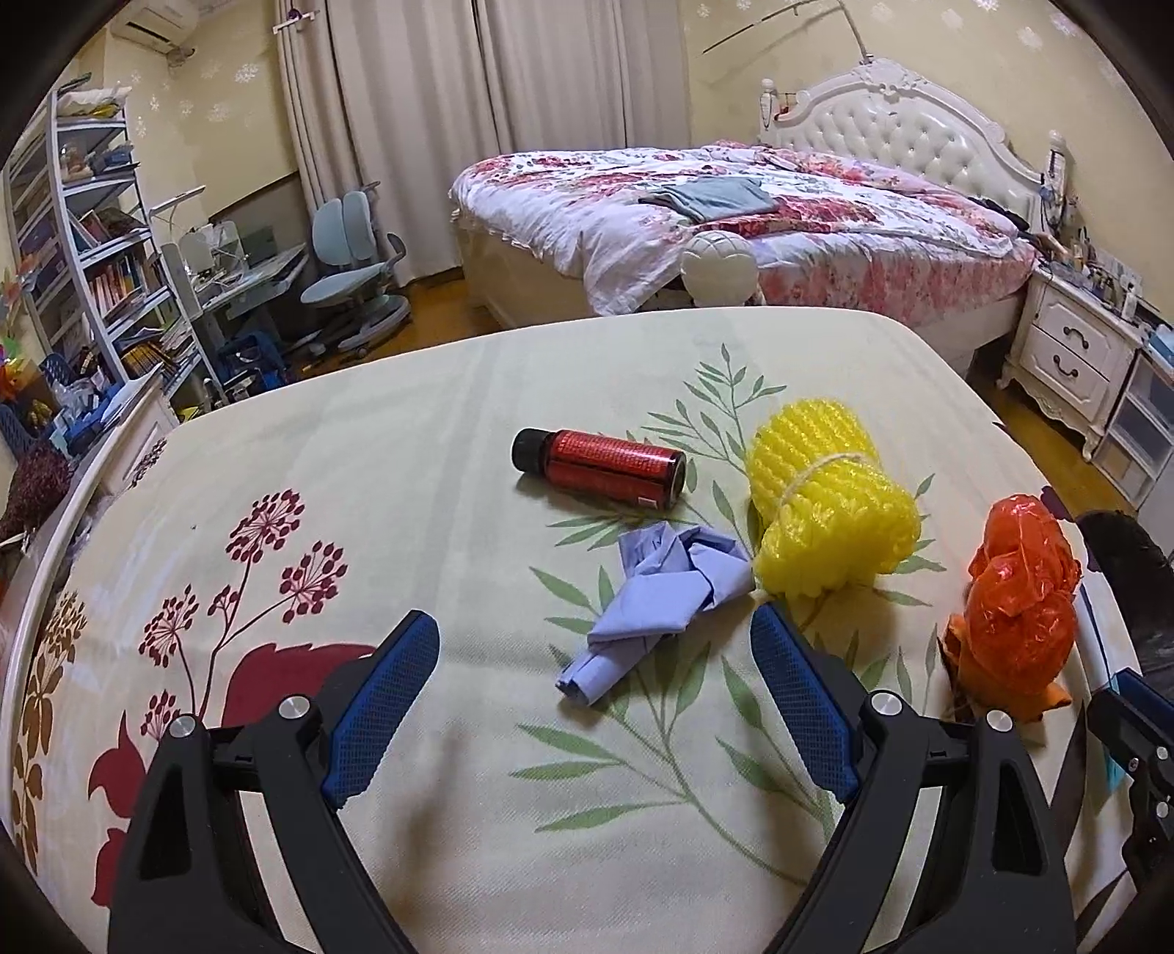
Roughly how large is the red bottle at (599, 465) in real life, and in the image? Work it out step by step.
Actual size ≈ 7.1 cm
Opposite edges: (513, 448), (683, 482)
Size in the image = sqrt((683 - 513)^2 + (482 - 448)^2) = 173 px
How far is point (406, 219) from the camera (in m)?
2.099
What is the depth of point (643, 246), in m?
0.520
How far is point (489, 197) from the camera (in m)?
1.083
